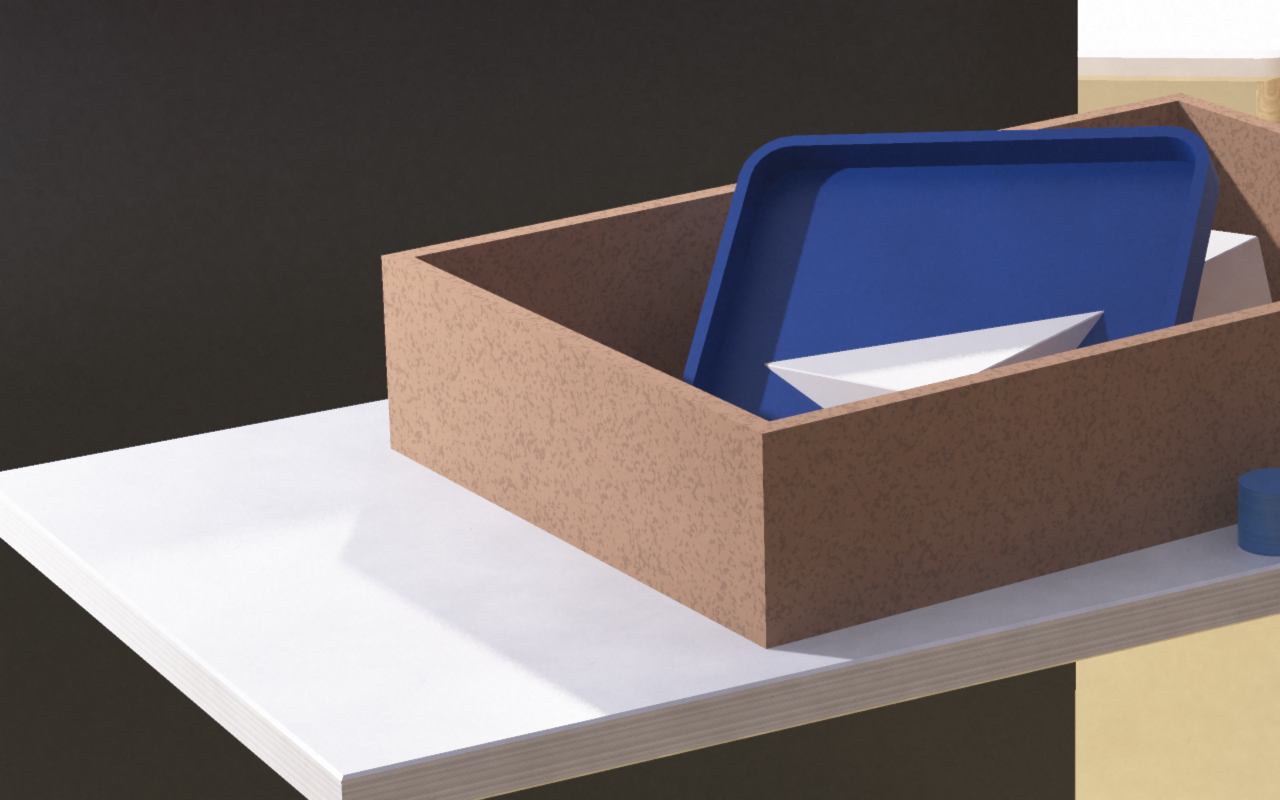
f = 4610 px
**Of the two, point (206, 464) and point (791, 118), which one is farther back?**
Point (791, 118)

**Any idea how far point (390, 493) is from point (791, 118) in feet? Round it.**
2 ft

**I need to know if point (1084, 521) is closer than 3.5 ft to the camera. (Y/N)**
N

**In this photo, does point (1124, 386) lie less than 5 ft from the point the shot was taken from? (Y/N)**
N

